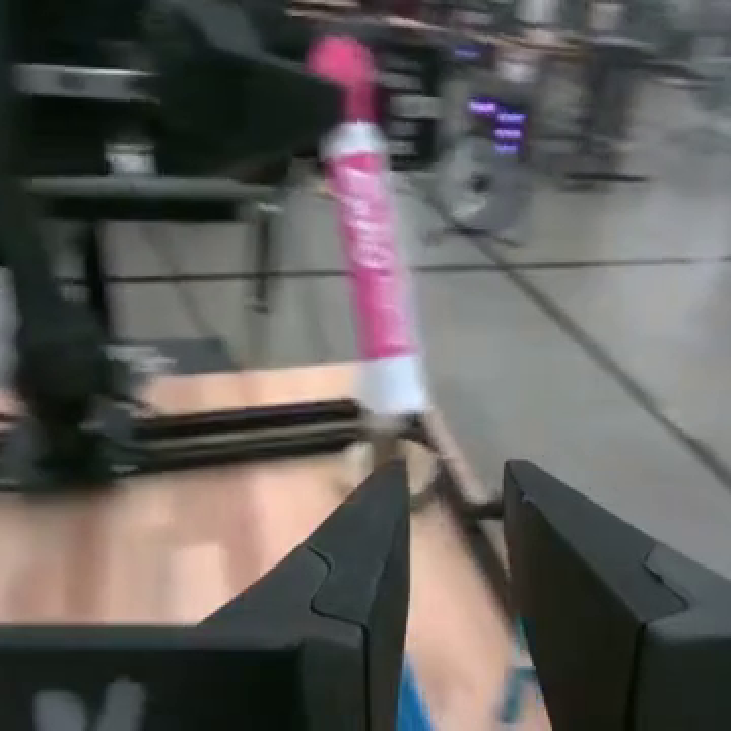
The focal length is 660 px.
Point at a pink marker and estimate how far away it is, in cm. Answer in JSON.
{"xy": [360, 181], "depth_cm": 21.1}
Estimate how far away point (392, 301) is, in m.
0.210
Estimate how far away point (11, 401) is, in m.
0.738
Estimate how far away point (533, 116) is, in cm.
494.0
